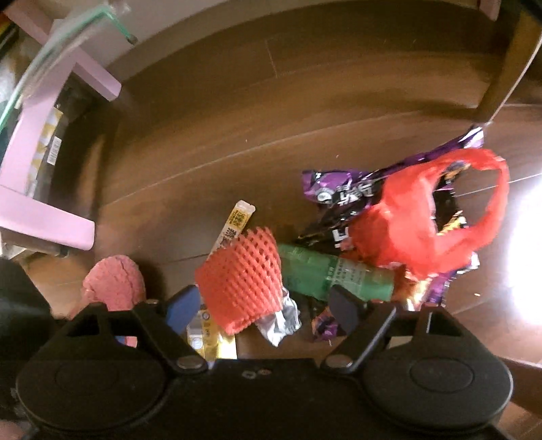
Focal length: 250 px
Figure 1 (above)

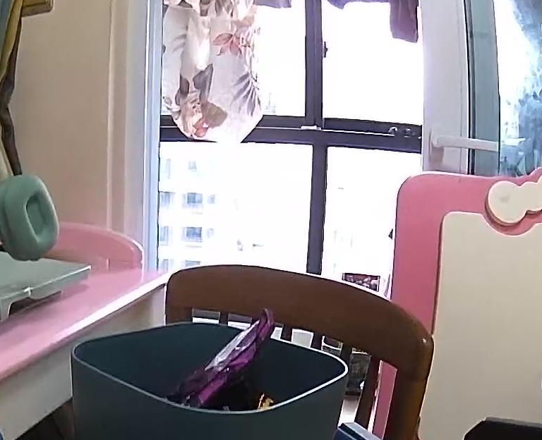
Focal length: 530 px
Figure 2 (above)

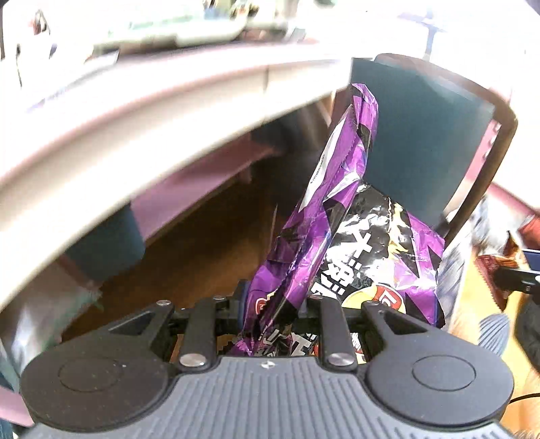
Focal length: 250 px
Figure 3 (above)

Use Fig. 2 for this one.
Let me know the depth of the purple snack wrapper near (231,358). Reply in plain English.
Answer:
The distance from the camera to the purple snack wrapper near (231,358) comes out to 0.476 m.
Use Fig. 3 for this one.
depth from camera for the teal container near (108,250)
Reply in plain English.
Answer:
The camera is separated from the teal container near (108,250) by 0.485 m.
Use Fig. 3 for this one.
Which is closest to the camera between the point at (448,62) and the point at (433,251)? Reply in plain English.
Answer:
In the comparison between the point at (448,62) and the point at (433,251), the closer to the camera is the point at (433,251).
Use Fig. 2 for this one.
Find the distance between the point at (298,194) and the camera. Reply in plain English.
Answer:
Measured from the camera, the point at (298,194) is 2.638 m away.
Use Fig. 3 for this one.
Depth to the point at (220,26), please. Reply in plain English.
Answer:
The point at (220,26) lies at roughly 0.230 m from the camera.
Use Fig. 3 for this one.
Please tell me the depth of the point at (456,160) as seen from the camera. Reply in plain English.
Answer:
The z-distance from the camera to the point at (456,160) is 0.269 m.
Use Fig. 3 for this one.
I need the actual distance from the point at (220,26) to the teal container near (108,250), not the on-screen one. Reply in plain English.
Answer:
The straight-line distance between the point at (220,26) and the teal container near (108,250) is 0.493 m.
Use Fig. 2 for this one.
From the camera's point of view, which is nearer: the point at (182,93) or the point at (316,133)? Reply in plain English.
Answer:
In the comparison between the point at (182,93) and the point at (316,133), the closer to the camera is the point at (182,93).
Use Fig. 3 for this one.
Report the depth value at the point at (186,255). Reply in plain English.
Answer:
The image puts the point at (186,255) at a depth of 0.947 m.
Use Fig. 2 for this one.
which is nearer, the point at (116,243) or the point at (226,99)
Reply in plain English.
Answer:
The nearer to the camera, of the point at (116,243) and the point at (226,99), is the point at (116,243).
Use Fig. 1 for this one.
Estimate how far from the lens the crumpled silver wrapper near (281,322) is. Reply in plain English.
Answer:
The camera depth at the crumpled silver wrapper near (281,322) is 0.276 m.
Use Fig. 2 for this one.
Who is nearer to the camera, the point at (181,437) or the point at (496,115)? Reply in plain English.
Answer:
When the point at (181,437) and the point at (496,115) are compared by distance to the camera, the closer is the point at (181,437).
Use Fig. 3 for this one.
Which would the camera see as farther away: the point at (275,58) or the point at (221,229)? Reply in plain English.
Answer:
Between the point at (275,58) and the point at (221,229), the more distant from the lens is the point at (221,229).
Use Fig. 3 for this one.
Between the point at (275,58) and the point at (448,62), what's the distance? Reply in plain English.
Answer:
The 3D distance between the point at (275,58) and the point at (448,62) comes to 2.379 m.
